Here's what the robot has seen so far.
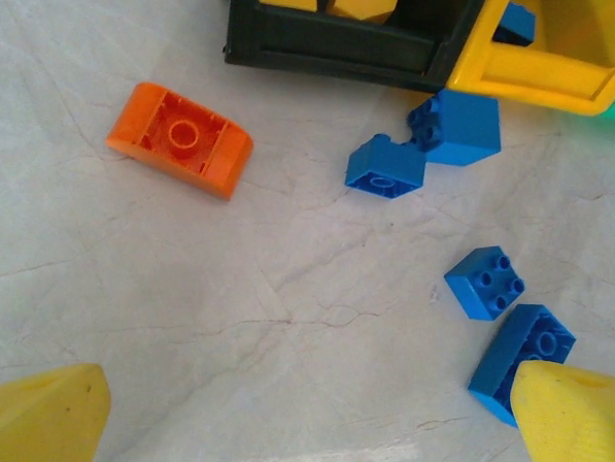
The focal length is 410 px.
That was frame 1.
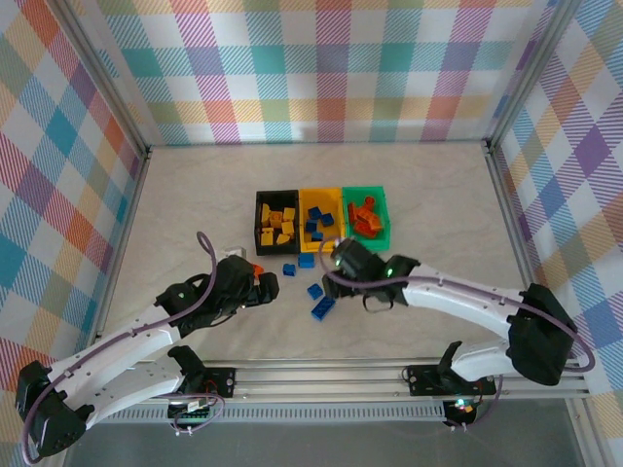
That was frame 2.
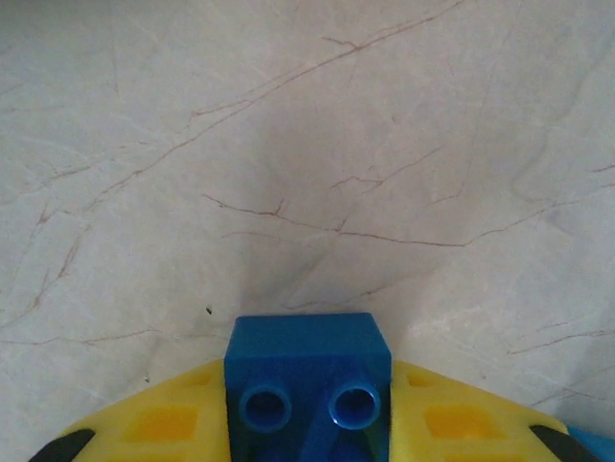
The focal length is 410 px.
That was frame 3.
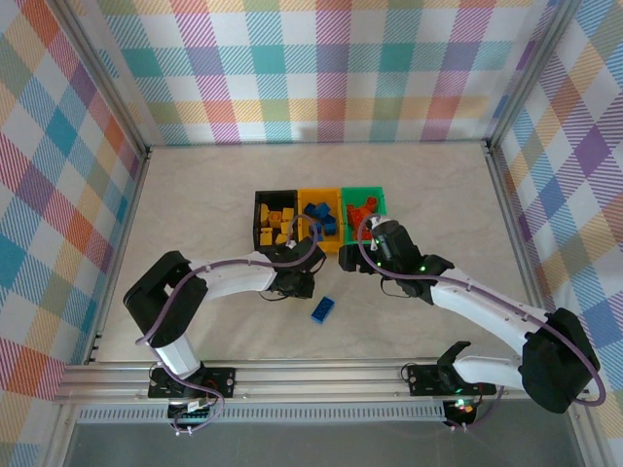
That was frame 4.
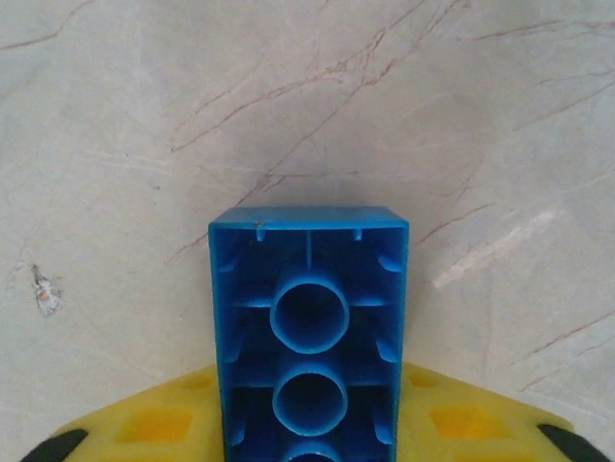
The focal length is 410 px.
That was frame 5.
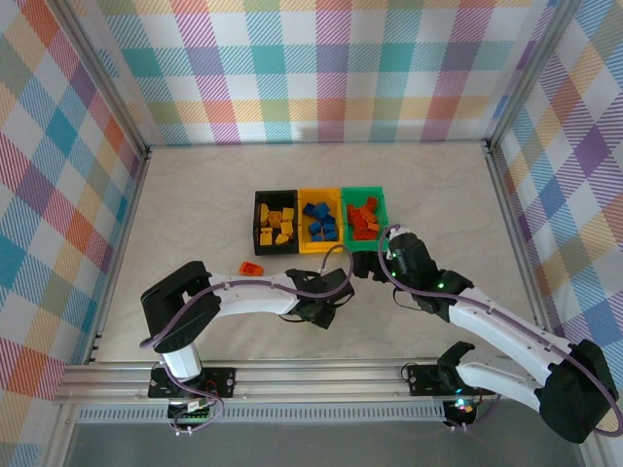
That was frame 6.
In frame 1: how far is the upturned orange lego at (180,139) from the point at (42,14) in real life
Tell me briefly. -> I'd say 9.1 cm.
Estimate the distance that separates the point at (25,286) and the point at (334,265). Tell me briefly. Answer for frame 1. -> Around 14.5 cm, point to point.
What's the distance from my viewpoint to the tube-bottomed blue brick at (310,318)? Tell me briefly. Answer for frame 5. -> About 7.9 cm from the camera.
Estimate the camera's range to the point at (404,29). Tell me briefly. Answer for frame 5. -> Roughly 8.0 cm.
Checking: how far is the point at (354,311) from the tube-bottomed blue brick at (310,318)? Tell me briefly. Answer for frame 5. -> I get 1.0 cm.
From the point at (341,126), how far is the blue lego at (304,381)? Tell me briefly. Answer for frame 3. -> roughly 5.3 cm
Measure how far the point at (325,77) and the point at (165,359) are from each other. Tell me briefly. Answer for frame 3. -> I'd say 7.3 cm.
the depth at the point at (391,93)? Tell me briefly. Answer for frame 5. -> It's roughly 8.2 cm from the lens.
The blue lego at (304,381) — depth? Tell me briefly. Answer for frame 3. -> Depth: 7.4 cm.
